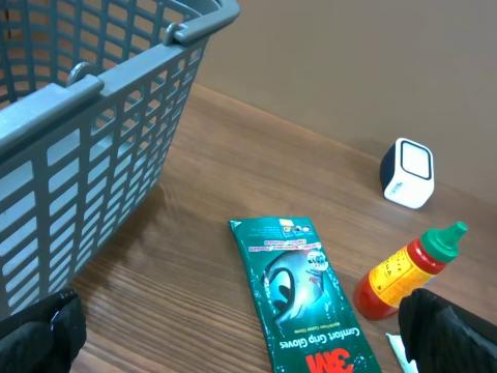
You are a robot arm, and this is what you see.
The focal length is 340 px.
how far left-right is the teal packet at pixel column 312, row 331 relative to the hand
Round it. right by 8 cm
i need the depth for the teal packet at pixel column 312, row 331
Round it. around 40 cm
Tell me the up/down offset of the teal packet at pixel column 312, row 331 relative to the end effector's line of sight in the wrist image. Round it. down by 26 cm
